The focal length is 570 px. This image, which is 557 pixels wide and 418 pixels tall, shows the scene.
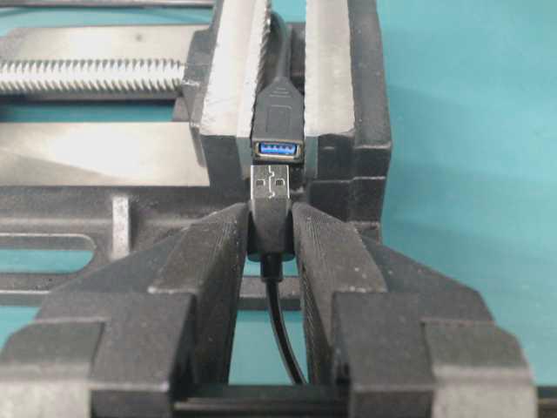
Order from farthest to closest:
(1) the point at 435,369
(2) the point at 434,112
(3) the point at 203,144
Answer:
(2) the point at 434,112, (3) the point at 203,144, (1) the point at 435,369

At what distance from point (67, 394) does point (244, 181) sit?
13.4 centimetres

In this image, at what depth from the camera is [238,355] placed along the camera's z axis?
191 millimetres

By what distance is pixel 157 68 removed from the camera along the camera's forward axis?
226 millimetres

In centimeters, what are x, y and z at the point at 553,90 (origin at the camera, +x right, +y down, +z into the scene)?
(13.6, -6.1, 27.4)

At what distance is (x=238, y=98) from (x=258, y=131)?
0.017 metres

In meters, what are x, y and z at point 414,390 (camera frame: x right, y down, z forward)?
(0.017, 0.021, 0.069)

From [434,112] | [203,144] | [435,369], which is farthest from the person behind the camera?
[434,112]

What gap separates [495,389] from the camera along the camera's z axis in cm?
6.9

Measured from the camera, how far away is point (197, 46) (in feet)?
0.730

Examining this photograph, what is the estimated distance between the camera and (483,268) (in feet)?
0.696

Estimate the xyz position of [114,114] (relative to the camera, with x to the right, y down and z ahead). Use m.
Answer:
(-0.075, -0.047, 0.265)

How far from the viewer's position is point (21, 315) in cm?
20.3

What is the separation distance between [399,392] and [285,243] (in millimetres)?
94

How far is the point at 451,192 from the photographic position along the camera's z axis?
236 mm

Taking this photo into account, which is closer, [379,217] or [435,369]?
[435,369]

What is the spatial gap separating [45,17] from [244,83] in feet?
0.639

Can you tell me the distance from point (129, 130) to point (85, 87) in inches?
1.21

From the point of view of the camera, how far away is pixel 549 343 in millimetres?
193

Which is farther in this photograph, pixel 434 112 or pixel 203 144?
pixel 434 112

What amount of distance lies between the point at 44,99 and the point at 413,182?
0.170 meters

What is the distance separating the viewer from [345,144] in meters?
0.180

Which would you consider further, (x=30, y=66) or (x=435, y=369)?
(x=30, y=66)
